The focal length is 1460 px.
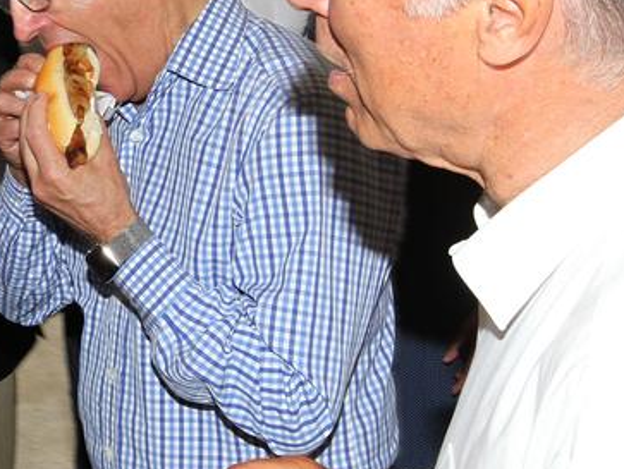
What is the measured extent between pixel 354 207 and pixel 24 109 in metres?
0.56

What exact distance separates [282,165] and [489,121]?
688 mm

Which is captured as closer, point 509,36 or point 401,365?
point 509,36

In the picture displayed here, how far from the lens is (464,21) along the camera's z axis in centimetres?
153

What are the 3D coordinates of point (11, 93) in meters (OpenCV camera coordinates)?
(-0.54, -0.25, 2.58)

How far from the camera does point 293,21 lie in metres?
4.01

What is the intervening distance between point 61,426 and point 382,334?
2.64 metres

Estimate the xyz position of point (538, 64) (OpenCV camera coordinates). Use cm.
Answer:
(23, -18, 151)

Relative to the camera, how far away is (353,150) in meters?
2.27

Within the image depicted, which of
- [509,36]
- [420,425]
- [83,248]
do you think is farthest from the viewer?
[420,425]

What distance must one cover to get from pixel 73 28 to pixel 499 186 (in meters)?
1.08

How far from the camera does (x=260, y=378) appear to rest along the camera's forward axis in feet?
7.11

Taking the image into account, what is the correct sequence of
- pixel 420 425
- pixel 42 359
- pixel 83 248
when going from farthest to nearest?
pixel 42 359
pixel 420 425
pixel 83 248

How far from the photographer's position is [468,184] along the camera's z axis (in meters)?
3.12

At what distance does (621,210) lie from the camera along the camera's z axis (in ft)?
4.84

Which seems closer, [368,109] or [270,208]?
[368,109]

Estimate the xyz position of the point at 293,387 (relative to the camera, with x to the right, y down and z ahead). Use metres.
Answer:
(-0.03, 0.23, 2.16)

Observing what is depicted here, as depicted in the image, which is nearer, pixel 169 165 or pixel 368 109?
pixel 368 109

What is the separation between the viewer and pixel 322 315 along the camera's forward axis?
7.19 ft

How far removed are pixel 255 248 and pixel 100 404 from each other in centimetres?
45

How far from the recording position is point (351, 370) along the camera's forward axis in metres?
2.26

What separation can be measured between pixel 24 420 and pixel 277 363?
296 cm

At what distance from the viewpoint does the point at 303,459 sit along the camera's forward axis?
1.93m
